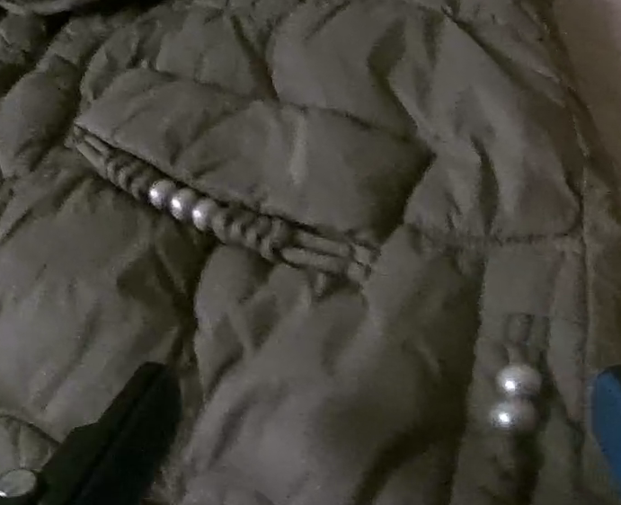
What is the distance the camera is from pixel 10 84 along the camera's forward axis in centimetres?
24.6

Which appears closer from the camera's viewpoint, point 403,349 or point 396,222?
point 403,349

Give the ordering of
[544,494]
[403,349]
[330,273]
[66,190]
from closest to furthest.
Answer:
[544,494] < [403,349] < [330,273] < [66,190]

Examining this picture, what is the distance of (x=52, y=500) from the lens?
70mm

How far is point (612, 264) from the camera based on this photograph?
14.6 centimetres

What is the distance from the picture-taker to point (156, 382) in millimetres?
104

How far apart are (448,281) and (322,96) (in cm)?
8.5

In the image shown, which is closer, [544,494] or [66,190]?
[544,494]

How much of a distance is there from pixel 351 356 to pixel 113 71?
16.8 centimetres

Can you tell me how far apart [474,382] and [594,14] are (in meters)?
0.239

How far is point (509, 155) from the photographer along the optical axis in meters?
0.170

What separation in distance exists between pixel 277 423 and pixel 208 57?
0.153 meters

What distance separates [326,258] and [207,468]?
73 millimetres

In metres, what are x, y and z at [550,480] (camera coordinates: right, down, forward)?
(0.059, 0.059, 0.123)

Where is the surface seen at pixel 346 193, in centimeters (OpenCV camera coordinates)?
(1.1, -1.8, 17.4)

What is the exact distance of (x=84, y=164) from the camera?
0.673 feet

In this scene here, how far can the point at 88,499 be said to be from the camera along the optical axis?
0.074 m

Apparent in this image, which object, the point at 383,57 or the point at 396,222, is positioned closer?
the point at 396,222

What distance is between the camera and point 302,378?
0.487 ft

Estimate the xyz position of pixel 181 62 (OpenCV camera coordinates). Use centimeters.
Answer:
(-5.7, -8.0, 22.5)

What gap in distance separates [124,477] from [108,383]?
0.090 metres

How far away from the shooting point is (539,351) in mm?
138

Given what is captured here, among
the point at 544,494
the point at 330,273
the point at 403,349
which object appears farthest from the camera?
the point at 330,273
